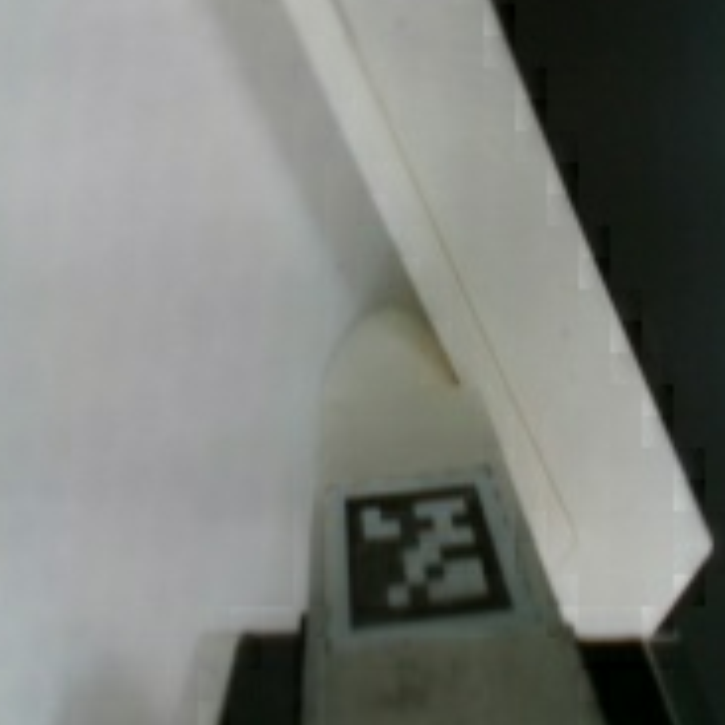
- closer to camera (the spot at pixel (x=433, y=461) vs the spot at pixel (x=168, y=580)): The spot at pixel (x=433, y=461)
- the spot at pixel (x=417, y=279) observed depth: 11.4 cm
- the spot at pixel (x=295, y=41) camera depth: 13.4 cm
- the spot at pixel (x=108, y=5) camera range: 13.3 cm
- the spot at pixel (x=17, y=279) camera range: 14.3 cm
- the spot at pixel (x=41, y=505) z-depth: 15.2 cm
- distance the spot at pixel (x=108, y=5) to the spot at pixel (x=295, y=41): 3.8 cm
